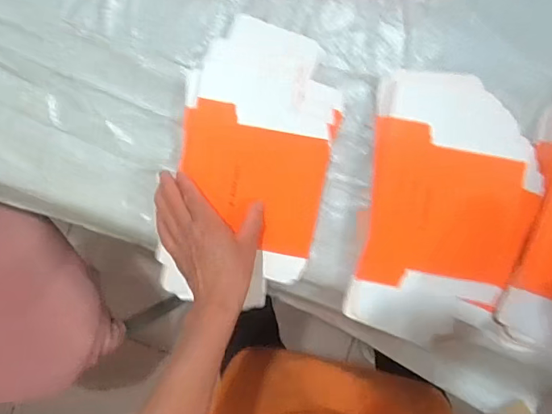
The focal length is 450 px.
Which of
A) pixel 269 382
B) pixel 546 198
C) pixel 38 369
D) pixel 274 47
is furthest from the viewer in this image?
pixel 38 369

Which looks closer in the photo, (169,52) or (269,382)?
(169,52)

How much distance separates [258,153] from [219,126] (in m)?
0.05

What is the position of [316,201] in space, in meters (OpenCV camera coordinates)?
(0.045, -0.007, 0.479)

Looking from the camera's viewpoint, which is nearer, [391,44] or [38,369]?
[391,44]

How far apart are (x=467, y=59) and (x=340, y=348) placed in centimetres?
90.8

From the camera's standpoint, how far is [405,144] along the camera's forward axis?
437mm

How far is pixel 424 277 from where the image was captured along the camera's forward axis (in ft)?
1.49

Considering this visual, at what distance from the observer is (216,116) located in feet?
1.54

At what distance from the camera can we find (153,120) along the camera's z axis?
509 mm

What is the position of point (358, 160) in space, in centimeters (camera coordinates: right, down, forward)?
(9.0, -5.1, 47.2)

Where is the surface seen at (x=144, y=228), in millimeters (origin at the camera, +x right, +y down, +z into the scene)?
(-150, 23, 532)

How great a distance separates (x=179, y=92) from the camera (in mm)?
497

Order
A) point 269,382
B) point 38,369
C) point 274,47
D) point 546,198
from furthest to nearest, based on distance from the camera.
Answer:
point 38,369 → point 269,382 → point 274,47 → point 546,198

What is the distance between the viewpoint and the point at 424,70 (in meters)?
0.45

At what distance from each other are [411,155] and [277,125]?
0.14 meters

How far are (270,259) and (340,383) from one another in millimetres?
254

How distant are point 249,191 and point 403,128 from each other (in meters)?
0.17

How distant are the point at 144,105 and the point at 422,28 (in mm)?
316

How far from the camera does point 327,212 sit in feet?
1.59

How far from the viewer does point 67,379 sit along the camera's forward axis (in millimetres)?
764

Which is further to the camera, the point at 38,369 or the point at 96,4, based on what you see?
the point at 38,369

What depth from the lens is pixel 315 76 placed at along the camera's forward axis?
464 mm
